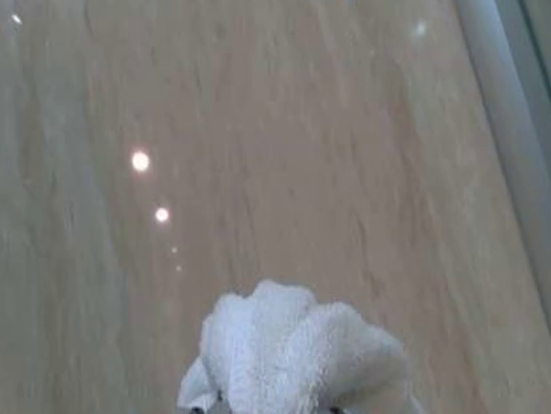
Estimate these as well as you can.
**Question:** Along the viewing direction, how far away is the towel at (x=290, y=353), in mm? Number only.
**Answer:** 178

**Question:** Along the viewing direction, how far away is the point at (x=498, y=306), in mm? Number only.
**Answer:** 345

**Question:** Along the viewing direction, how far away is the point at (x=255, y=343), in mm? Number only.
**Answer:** 184

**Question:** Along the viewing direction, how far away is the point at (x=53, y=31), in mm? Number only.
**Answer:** 366

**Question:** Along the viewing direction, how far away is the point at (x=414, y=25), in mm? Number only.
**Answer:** 401

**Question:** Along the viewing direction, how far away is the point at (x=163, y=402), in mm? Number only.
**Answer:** 301

